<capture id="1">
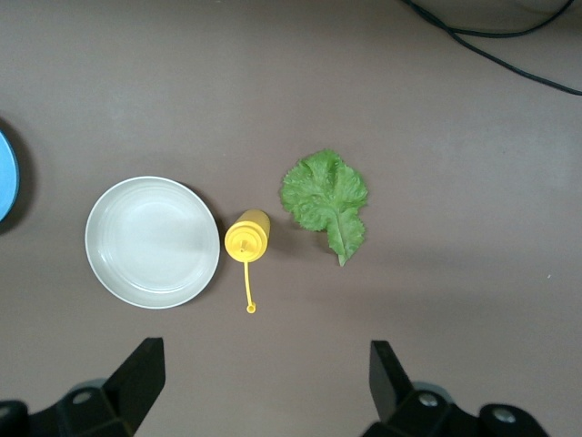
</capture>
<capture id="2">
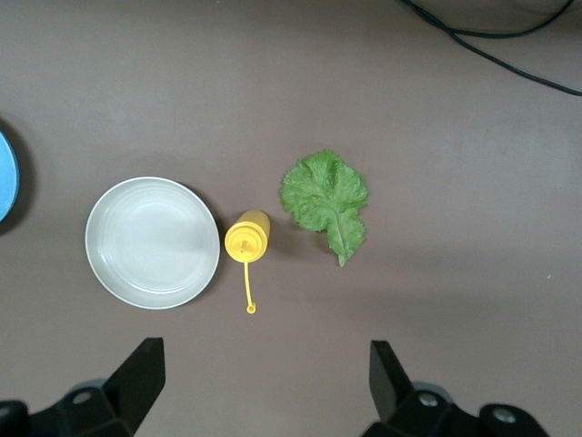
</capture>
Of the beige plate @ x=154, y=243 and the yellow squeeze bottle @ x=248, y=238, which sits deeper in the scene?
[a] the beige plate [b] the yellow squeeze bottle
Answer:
a
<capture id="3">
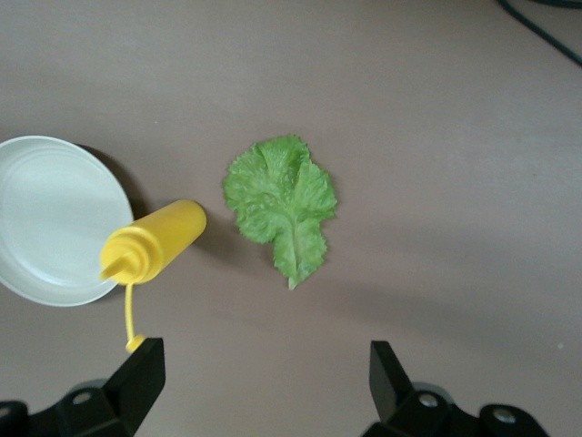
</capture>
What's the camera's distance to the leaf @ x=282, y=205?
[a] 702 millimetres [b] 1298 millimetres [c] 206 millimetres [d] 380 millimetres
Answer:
d
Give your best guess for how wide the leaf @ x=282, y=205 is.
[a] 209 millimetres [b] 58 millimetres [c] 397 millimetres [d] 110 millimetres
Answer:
d
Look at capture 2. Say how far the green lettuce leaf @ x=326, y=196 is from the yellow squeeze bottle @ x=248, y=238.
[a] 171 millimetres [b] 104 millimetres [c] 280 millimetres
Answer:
a
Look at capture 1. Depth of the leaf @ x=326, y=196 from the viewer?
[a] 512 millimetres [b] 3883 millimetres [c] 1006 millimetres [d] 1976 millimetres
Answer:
a
